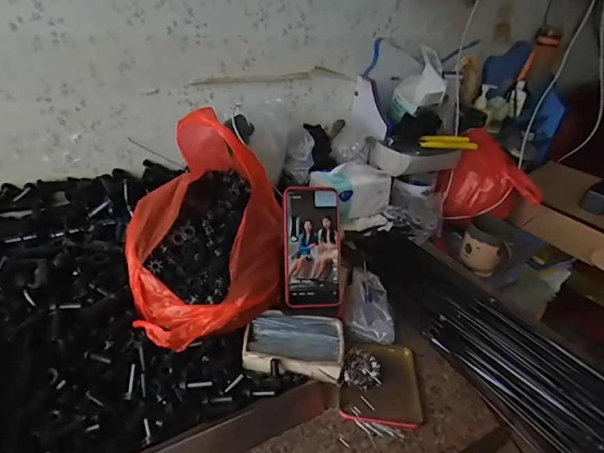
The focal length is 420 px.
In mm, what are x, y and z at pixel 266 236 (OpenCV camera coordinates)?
(-50, 14, 587)

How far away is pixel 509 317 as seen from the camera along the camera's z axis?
0.650 meters

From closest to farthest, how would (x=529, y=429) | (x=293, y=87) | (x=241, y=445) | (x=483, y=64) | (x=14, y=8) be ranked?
(x=241, y=445)
(x=529, y=429)
(x=14, y=8)
(x=293, y=87)
(x=483, y=64)

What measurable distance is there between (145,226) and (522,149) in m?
0.916

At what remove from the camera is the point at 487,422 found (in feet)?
1.699

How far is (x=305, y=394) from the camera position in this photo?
0.513m

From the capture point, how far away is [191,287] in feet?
1.806

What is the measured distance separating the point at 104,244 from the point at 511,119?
1.123 m

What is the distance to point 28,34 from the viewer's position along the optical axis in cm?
61.9

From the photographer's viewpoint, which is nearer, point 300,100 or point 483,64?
point 300,100

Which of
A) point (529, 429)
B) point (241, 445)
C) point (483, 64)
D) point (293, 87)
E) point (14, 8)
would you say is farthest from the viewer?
point (483, 64)

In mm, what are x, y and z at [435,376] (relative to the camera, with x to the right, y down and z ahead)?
(182, 205, 572)

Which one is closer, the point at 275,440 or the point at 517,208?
the point at 275,440

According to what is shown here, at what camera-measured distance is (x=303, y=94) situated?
3.028 ft

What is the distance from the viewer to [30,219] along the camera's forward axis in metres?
0.680

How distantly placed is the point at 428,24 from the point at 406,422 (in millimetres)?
914

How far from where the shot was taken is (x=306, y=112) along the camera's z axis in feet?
3.124

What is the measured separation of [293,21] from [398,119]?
1.064 feet

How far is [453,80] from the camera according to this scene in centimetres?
93.6

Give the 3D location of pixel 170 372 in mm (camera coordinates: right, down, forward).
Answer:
(-155, 173, 497)

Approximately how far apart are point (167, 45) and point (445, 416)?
2.354 ft

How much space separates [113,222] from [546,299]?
40.28 inches

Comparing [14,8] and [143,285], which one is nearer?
[143,285]
